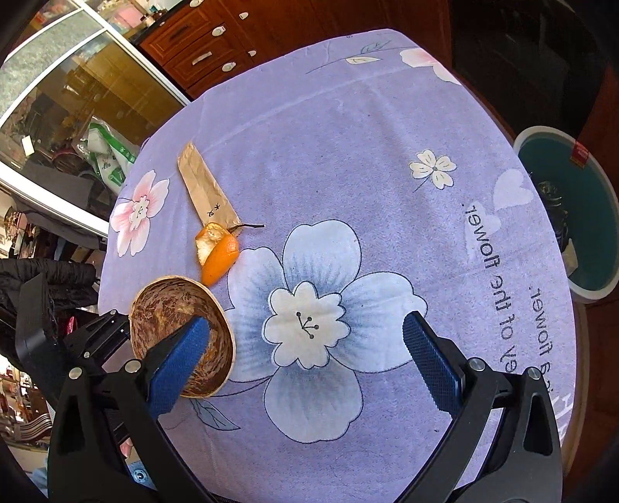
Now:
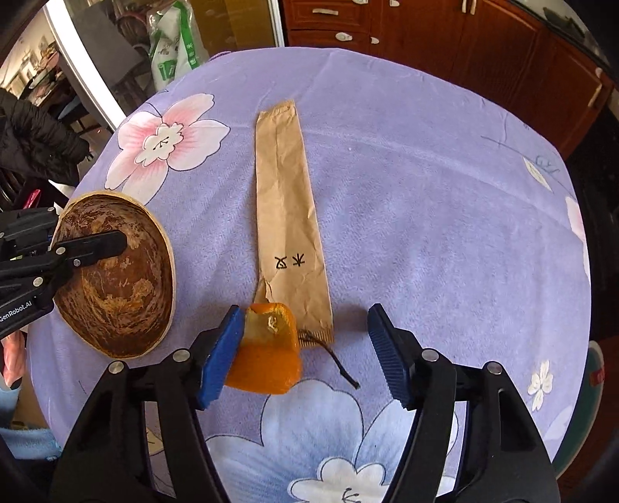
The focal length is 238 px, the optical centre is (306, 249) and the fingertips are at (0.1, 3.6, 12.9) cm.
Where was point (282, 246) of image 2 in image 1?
[208, 206]
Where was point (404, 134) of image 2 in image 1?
[252, 113]
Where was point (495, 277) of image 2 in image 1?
[330, 137]
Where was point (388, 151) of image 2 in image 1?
[245, 129]
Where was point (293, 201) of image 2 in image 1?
[207, 186]
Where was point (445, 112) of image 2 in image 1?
[279, 79]
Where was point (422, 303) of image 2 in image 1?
[282, 180]
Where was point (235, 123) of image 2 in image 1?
[171, 173]
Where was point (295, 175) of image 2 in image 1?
[204, 174]
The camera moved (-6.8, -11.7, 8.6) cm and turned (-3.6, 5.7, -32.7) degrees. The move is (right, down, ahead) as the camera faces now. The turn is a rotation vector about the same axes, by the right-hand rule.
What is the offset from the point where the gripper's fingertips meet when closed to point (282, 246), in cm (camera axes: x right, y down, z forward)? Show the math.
Same point in image 1: (208, 206)
Lens distortion: too large to triangulate
Estimated depth ~ 14.1 cm
Right of the camera = (x - centre x) * depth / focal length = (282 - 306) * 14.1 / 238 = -1.4 cm
Down from the camera = (y - centre y) * depth / focal length = (246 - 249) * 14.1 / 238 = -0.2 cm
From the fingertips = (right, down, depth) - fingertips = (-1.4, -0.2, 14.1) - (0.1, 3.6, 12.9) = (-1.5, -3.8, 1.2) cm
Between the fingers? no
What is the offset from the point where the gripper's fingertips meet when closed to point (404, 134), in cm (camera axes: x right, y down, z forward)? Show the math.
Same point in image 1: (252, 113)
Lens distortion: too large to triangulate
Estimated depth ~ 17.7 cm
Right of the camera ~ 8.6 cm
Down from the camera ~ -10.0 cm
From the fingertips = (right, down, depth) - fingertips = (8.6, -10.0, 17.7) - (0.1, 3.6, 12.9) = (8.5, -13.6, 4.8) cm
Between the fingers? no
